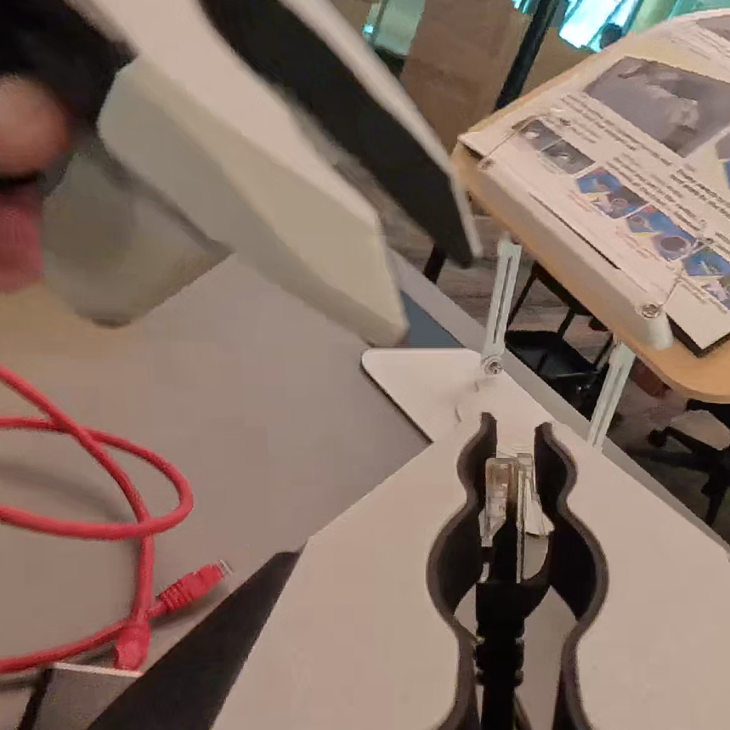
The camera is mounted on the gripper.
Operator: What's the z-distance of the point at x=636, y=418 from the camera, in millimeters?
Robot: 2525 millimeters.
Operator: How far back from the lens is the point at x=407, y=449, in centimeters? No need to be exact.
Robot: Close to 51 centimeters.
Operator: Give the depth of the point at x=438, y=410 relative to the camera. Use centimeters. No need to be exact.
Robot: Roughly 56 centimeters from the viewpoint.
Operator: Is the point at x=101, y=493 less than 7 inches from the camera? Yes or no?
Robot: no
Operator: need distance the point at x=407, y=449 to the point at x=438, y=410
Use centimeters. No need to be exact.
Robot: Around 7 centimeters, point to point.
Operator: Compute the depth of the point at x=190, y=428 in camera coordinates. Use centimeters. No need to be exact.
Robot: The camera is 45 centimeters from the point at x=190, y=428.
